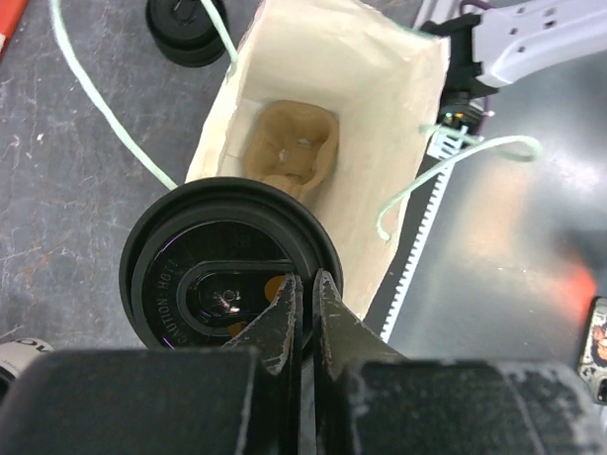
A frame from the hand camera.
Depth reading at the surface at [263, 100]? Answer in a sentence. In camera coordinates, the surface at [263, 100] has a depth of 45.4cm.
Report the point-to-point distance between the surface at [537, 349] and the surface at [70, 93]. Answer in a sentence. A string stretched from the surface at [537, 349] to the surface at [70, 93] would measure 72.0cm.
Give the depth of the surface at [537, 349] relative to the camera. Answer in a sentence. The range from the camera to the surface at [537, 349] is 57.7cm.
